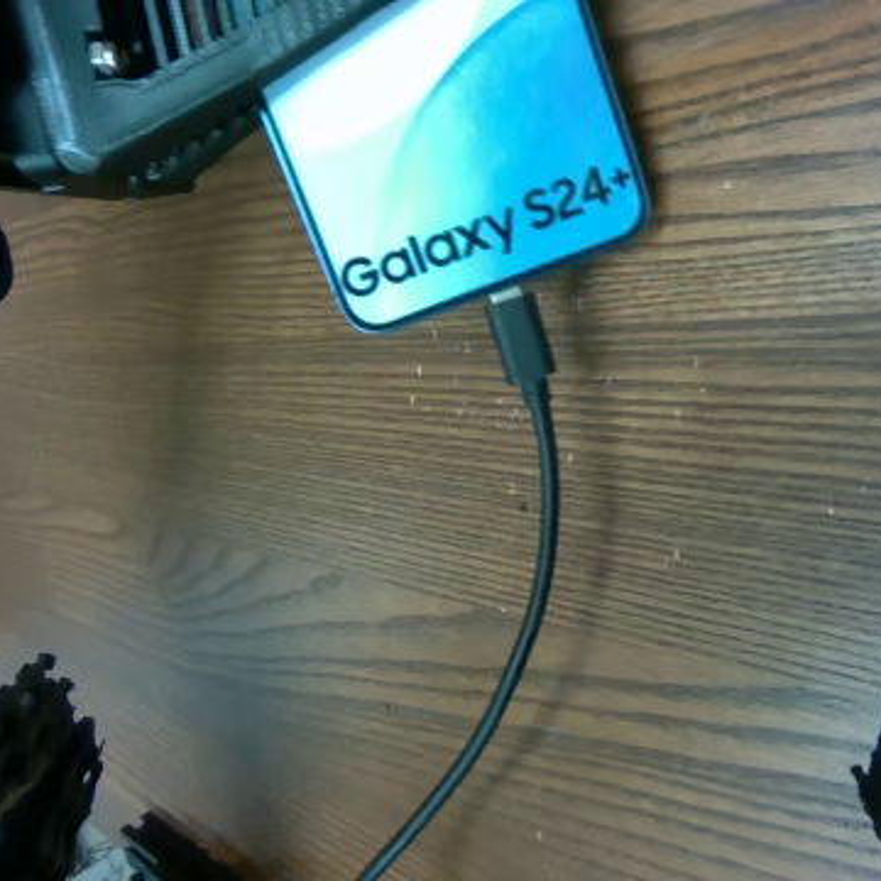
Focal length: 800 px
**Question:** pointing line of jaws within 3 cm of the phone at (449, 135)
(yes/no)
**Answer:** no

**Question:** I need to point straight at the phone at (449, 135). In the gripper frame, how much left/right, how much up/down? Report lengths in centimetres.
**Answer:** It's 1.1 cm left and 5.8 cm up.

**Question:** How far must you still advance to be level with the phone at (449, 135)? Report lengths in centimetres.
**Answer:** 12.2 cm from the fingertips.

